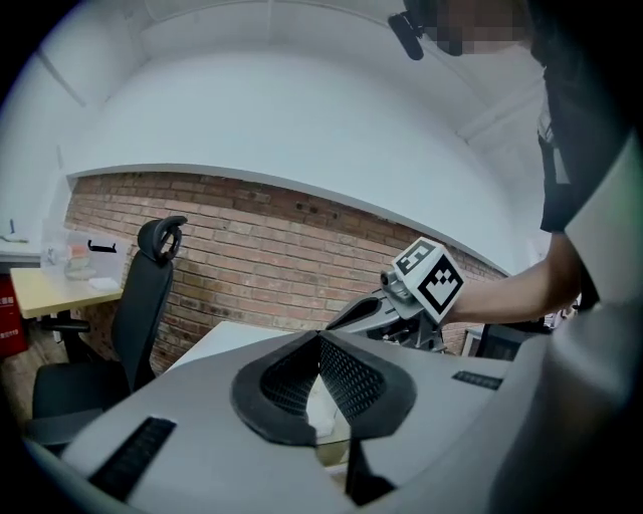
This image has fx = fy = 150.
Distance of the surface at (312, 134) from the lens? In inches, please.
It's about 25.5 in away.
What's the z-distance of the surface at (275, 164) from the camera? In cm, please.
I'd say 60.0 cm.
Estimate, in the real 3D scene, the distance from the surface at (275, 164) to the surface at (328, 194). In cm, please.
Roughly 27.6 cm in a straight line.
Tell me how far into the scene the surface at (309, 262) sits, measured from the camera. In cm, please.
Roughly 74.9 cm.
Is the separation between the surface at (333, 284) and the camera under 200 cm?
yes
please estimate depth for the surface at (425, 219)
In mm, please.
The surface at (425, 219) sits about 781 mm away.
